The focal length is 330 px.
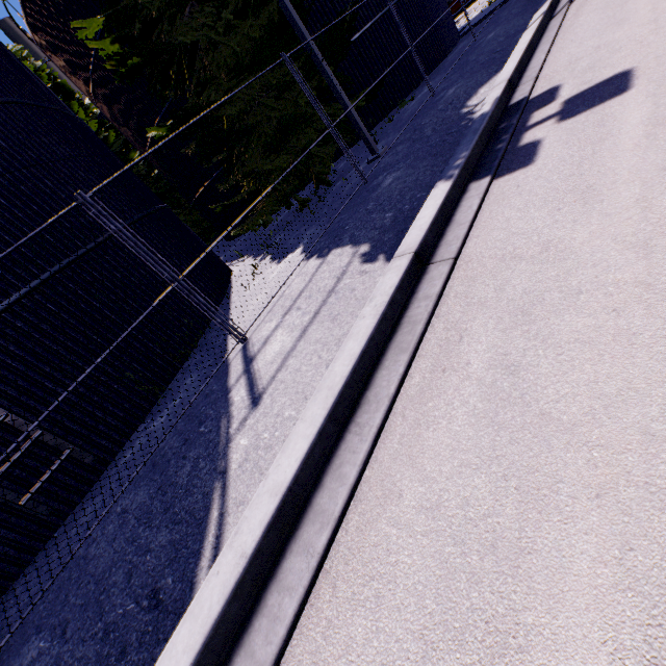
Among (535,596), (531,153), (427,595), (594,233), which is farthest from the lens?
(531,153)

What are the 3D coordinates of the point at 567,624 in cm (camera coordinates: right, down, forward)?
(97, 121, 138)

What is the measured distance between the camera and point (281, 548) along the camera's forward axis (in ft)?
8.06

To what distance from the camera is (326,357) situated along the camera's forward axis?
4.41 metres

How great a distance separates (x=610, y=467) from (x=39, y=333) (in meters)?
7.68

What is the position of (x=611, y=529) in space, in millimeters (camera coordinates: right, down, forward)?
(1243, 876, 1487)

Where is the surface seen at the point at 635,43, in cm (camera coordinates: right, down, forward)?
(415, -398, 457)

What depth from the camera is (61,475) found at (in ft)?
18.3

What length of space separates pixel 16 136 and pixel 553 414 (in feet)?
33.2

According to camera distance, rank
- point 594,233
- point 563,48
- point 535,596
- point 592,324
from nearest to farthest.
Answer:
1. point 535,596
2. point 592,324
3. point 594,233
4. point 563,48

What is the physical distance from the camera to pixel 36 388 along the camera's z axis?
18.3 feet

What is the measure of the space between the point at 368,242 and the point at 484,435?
4.41 metres

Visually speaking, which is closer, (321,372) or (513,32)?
(321,372)

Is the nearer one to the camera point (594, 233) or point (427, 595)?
point (427, 595)

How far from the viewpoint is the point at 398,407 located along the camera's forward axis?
9.12 feet

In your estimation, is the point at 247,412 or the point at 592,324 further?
the point at 247,412

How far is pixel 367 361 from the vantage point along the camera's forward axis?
127 inches

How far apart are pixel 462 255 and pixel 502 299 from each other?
1015mm

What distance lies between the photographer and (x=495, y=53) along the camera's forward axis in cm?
962

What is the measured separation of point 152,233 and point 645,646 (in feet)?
33.6

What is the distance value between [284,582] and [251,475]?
154cm

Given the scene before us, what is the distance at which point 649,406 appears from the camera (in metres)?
1.70

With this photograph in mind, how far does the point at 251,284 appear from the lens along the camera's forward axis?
28.9 ft
